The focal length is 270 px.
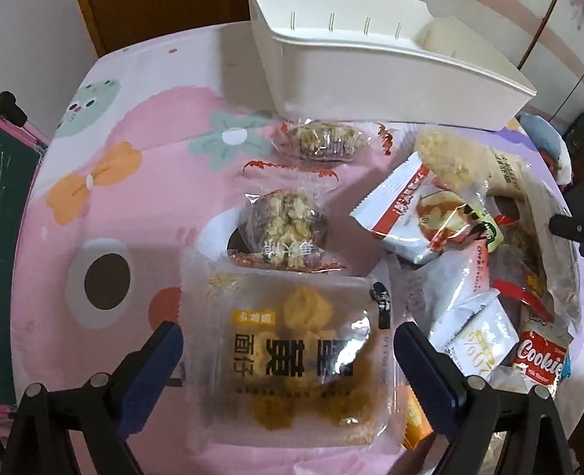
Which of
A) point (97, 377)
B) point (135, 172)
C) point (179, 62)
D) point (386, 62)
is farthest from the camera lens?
point (179, 62)

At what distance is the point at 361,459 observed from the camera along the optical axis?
4.62 inches

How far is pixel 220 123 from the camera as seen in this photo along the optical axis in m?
0.215

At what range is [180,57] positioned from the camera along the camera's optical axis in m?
0.271

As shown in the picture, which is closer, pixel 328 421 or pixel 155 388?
pixel 155 388

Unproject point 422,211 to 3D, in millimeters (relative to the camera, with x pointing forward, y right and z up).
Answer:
(134, 71, 15)

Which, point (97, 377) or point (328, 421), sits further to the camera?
point (328, 421)

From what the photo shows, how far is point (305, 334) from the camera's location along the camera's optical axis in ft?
0.357

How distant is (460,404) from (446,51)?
1.514ft

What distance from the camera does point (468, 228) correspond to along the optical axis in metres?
0.120

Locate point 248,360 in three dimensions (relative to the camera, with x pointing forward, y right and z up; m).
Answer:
(0.105, -0.019, -0.052)

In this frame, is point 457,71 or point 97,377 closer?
point 97,377

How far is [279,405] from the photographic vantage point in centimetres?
9.8

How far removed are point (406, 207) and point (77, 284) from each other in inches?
8.88

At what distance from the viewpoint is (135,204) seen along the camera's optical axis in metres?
0.178

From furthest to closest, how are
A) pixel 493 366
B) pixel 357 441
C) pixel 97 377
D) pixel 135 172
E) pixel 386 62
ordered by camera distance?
pixel 135 172 → pixel 386 62 → pixel 493 366 → pixel 357 441 → pixel 97 377

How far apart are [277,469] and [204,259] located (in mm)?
138

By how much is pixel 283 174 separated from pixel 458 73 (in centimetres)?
17.9

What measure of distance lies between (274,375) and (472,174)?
19.3cm

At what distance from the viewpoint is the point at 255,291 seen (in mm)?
122

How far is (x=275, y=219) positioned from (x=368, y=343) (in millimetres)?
79

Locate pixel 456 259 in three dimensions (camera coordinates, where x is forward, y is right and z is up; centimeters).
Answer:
(11.3, 8.0, -1.0)

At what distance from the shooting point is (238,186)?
0.188 metres
